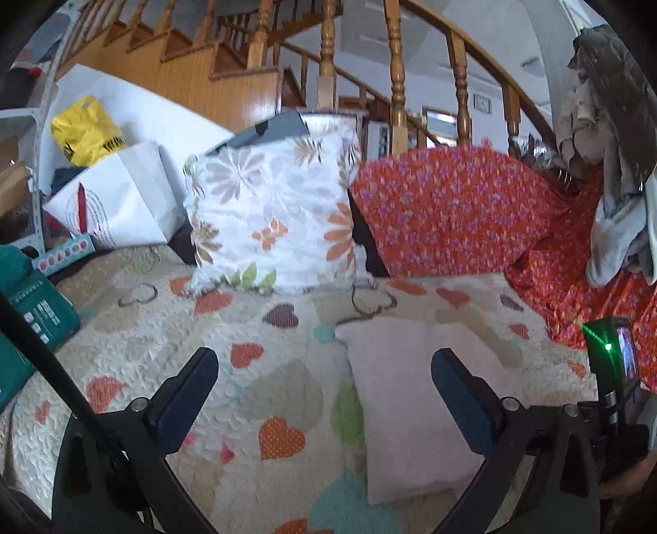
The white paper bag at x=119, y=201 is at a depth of 20 inches.
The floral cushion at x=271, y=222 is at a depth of 21 inches.
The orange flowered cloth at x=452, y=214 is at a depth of 24 inches.
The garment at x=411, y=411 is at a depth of 9 inches.
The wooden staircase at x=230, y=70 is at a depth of 23 inches.
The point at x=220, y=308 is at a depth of 19 inches.
